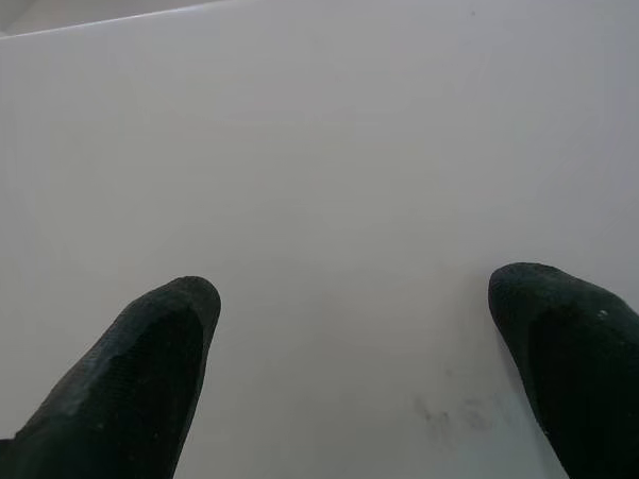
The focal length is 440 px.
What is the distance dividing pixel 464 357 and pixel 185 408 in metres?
0.07

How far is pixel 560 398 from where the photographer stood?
74 mm

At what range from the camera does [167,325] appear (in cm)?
7.4

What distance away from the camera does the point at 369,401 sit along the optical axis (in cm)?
10.5

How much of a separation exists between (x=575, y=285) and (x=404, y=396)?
4.7cm

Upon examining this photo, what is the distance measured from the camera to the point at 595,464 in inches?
2.63

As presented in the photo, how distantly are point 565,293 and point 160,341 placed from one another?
0.07 m

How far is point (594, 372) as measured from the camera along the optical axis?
67 millimetres

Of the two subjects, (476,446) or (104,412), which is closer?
(104,412)

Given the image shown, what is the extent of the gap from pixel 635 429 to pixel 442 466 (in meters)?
0.05

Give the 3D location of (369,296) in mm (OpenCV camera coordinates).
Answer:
(13, 15, 115)

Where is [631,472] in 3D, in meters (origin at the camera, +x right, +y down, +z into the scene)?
(0.044, 0.033, 0.060)

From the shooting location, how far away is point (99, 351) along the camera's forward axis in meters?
0.07

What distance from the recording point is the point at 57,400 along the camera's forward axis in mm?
63

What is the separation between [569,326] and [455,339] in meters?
0.04

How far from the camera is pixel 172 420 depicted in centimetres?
6.8

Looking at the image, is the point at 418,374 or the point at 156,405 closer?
the point at 156,405

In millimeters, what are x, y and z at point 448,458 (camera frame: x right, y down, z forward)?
(30, 50, 98)

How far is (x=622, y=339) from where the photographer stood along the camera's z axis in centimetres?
6.5

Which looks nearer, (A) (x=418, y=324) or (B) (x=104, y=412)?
(B) (x=104, y=412)

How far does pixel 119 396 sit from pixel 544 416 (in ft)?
0.24
